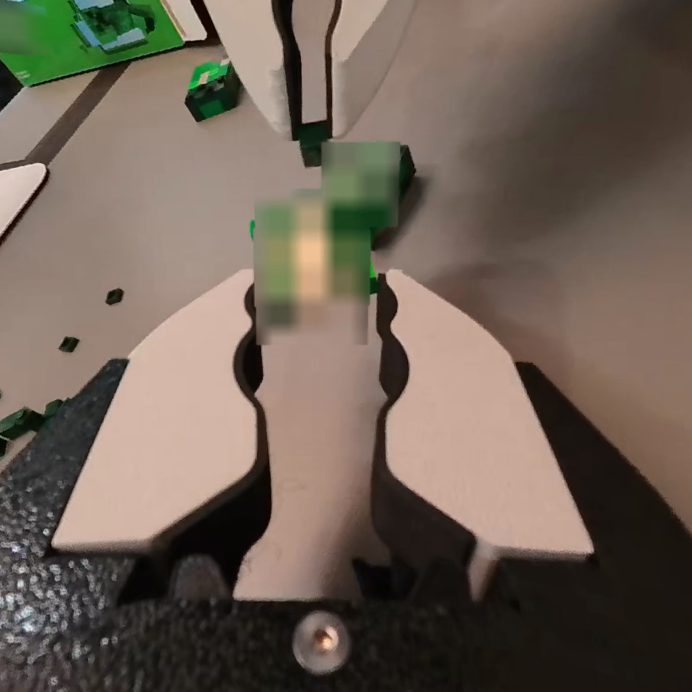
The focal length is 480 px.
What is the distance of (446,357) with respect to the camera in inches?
3.82

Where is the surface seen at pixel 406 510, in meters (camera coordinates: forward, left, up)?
(0.073, -0.009, -0.024)

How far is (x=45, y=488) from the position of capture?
0.068 m

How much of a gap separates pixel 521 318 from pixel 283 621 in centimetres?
14.1

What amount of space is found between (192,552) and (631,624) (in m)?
0.054

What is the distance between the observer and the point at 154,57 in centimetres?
42.7

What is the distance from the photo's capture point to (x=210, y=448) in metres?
0.076

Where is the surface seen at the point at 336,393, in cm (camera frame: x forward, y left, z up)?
(18.0, 0.4, -1.7)

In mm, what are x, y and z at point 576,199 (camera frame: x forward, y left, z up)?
(189, -89, 58)

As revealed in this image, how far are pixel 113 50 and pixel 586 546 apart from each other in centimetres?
55.0

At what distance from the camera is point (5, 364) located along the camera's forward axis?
0.257m

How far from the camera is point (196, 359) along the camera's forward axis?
9.2cm

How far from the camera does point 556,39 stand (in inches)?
9.52

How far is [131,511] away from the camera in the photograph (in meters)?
0.066

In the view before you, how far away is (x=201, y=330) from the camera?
0.100 meters
